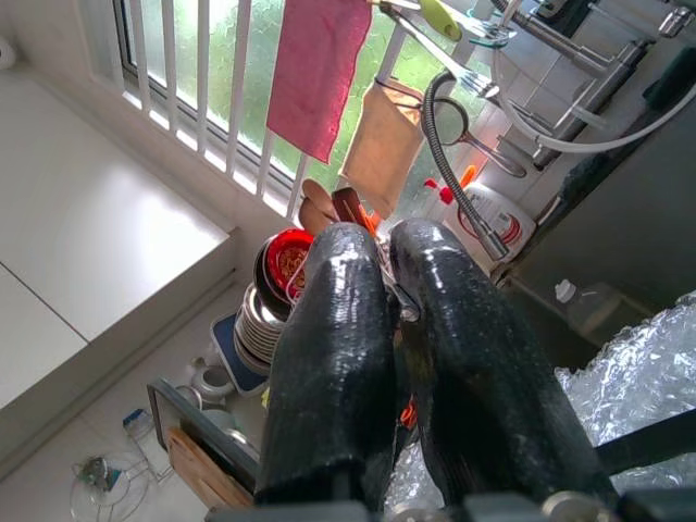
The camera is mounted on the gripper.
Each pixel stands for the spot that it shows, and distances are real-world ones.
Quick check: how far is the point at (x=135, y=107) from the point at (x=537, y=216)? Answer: 100.2 centimetres
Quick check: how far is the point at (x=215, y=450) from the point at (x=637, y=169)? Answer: 70.2 centimetres
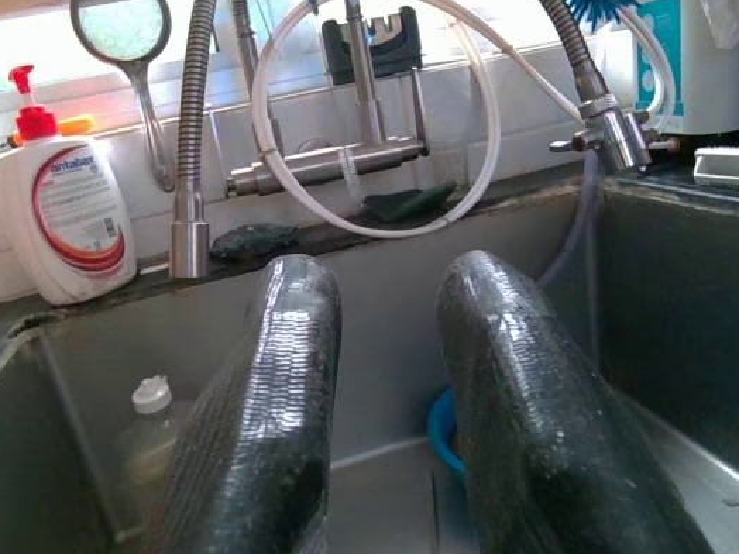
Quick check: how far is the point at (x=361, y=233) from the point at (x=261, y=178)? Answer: 9.8 centimetres
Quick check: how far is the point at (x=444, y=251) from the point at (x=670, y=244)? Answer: 18.7 centimetres
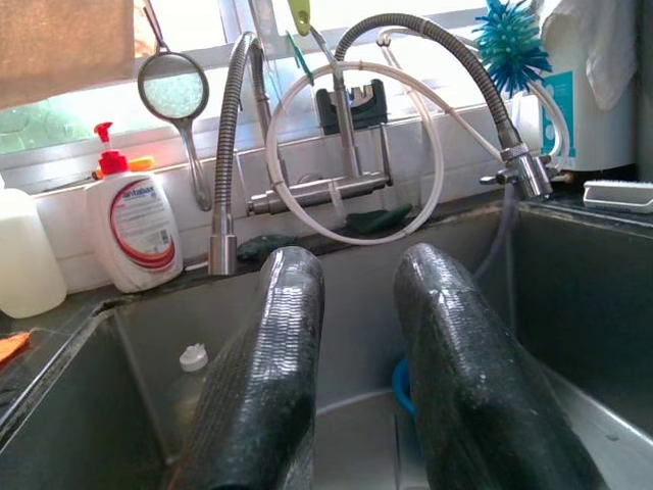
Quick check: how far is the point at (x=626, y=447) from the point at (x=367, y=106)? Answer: 48.8 centimetres
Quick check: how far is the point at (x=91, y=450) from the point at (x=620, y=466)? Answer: 49.6 centimetres
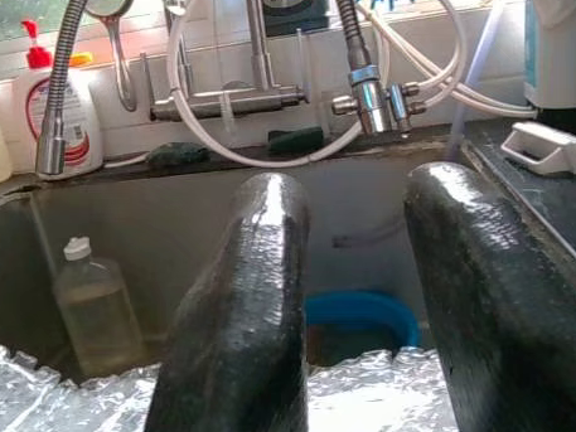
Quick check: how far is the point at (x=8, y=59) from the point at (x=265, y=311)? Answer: 82.9 centimetres
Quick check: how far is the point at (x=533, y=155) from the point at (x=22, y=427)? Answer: 37.0 centimetres
